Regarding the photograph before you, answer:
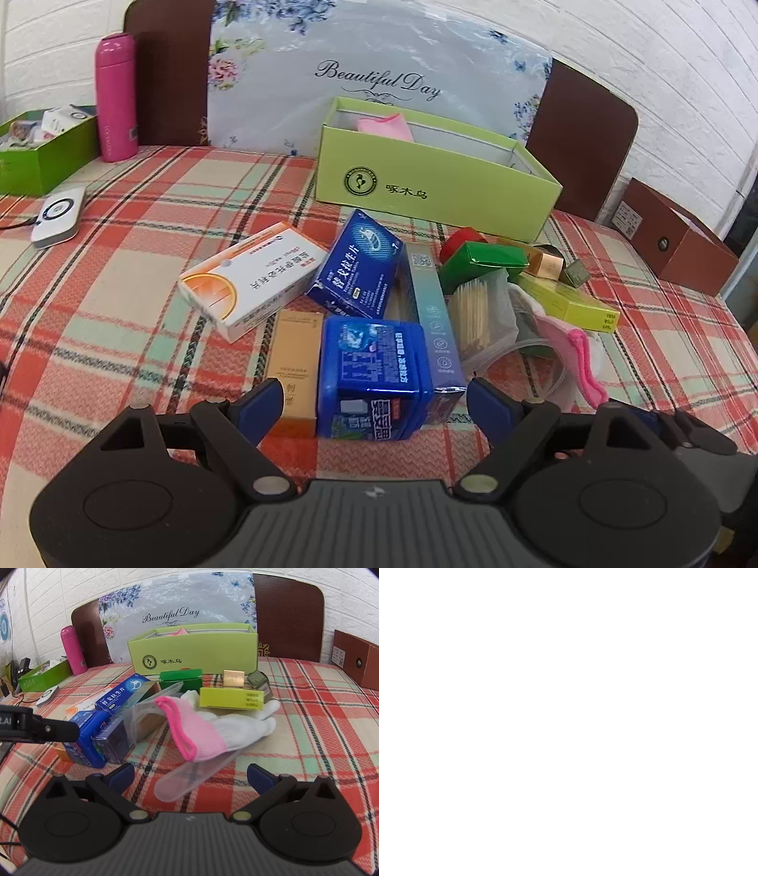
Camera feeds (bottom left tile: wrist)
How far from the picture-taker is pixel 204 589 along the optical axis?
373 millimetres

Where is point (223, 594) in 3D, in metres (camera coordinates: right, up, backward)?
(0.089, 0.337, -0.372)

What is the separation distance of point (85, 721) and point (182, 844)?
0.183 meters

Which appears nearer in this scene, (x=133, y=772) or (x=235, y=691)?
(x=133, y=772)

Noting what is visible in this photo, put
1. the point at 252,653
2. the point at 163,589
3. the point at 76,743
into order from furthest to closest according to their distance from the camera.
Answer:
the point at 163,589
the point at 252,653
the point at 76,743

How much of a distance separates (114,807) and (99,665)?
0.662 m

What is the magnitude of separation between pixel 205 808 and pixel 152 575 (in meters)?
0.581

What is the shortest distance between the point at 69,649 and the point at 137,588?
1.073 ft

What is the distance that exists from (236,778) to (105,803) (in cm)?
13.4

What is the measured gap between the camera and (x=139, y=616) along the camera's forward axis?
452 millimetres

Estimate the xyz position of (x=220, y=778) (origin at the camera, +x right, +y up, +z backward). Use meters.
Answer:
(0.031, -0.058, -0.168)

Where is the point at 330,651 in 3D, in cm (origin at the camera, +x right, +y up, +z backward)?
(43.8, 21.9, -38.6)

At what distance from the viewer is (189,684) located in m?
0.235

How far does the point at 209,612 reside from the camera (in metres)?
0.412

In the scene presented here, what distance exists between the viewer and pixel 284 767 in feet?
0.551

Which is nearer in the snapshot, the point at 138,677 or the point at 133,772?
the point at 133,772

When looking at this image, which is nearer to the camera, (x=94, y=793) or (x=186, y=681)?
(x=94, y=793)

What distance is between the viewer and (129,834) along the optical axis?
4.5 centimetres

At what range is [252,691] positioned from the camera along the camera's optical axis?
0.550 ft

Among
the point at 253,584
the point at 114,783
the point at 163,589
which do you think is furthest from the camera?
the point at 163,589

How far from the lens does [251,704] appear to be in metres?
0.170

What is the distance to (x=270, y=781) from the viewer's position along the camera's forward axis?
9.1cm

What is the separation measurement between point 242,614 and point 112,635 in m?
0.416
